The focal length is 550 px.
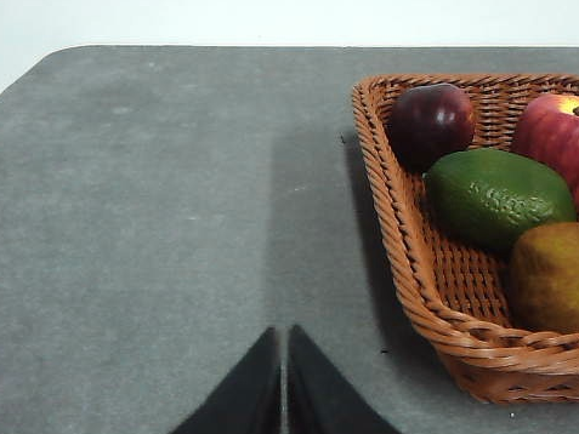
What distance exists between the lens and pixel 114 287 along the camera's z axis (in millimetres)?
313

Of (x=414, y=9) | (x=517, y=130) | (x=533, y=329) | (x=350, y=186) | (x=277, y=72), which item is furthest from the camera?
(x=414, y=9)

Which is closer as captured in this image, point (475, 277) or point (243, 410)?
point (243, 410)

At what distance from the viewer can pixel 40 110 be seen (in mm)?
523

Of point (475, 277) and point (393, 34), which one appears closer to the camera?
point (475, 277)

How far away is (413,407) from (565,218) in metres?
0.134

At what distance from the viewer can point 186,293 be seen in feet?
1.015

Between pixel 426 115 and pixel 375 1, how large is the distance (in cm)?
36.2

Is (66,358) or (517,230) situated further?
(517,230)

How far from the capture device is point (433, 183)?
1.087 ft

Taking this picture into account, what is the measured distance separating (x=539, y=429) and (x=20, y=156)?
0.407m

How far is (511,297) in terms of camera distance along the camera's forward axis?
279 millimetres

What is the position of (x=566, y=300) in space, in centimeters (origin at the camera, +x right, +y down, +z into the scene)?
(11.8, 3.6, 23.8)

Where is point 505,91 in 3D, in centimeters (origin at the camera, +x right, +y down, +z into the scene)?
(16.8, -9.8, 43.0)

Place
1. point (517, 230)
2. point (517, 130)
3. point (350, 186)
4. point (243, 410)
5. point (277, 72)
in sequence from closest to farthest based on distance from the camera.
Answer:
point (243, 410)
point (517, 230)
point (517, 130)
point (350, 186)
point (277, 72)

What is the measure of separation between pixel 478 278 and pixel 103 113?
0.375m

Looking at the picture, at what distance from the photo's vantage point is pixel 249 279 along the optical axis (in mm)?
320

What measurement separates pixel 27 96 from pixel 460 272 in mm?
462

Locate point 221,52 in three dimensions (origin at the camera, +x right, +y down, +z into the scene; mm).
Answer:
(-84, -204, 681)

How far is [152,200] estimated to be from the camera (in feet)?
1.280

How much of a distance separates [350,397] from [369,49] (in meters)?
0.663

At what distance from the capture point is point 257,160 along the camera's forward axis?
0.444 m

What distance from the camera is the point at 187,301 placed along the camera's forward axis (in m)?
0.304
